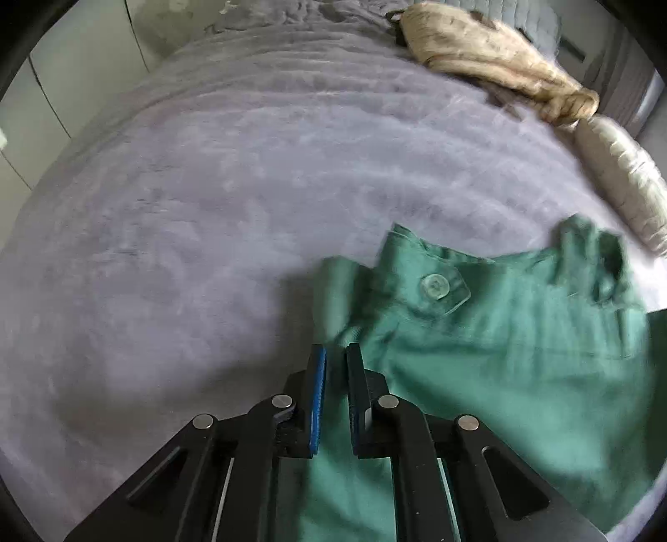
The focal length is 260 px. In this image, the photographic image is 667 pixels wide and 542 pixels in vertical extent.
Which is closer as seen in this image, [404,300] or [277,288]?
[404,300]

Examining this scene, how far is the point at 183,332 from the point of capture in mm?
148

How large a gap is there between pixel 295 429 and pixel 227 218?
0.534 feet

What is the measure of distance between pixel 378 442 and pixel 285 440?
0.086 ft

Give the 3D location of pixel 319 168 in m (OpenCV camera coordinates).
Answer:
(-0.013, -0.100, 0.208)

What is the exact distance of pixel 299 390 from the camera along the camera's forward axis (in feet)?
0.264

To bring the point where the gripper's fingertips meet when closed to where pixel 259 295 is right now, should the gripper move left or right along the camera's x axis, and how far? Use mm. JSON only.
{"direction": "left", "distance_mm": 49}

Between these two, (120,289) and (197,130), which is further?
(197,130)

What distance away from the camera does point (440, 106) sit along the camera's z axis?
0.868ft

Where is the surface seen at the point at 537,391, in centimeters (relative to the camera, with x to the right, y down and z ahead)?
(12.8, 6.9, 11.2)

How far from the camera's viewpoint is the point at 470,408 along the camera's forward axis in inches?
4.35

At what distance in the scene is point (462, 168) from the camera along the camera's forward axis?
217 mm

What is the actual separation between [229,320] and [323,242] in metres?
0.084

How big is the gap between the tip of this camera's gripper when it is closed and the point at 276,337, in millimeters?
43

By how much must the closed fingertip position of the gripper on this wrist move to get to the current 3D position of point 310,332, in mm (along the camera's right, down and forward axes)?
(-15, -4, 27)

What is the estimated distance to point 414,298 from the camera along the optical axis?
0.127 meters

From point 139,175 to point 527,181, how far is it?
0.434m

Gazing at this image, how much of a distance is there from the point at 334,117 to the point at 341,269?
212 millimetres

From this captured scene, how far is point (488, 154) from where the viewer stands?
0.235 m

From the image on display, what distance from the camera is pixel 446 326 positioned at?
0.417 feet

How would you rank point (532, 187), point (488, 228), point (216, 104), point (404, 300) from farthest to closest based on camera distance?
point (216, 104) > point (532, 187) > point (488, 228) > point (404, 300)

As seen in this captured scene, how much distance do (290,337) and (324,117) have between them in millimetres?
241

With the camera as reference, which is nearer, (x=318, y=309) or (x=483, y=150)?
(x=318, y=309)

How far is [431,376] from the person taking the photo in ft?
0.393

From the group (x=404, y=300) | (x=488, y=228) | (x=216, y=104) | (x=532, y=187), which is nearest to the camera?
(x=404, y=300)

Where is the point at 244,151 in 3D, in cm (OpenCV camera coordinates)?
(-8.7, -12.7, 21.4)

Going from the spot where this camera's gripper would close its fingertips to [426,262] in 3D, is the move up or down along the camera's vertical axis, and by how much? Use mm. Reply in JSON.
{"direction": "up", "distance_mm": 46}
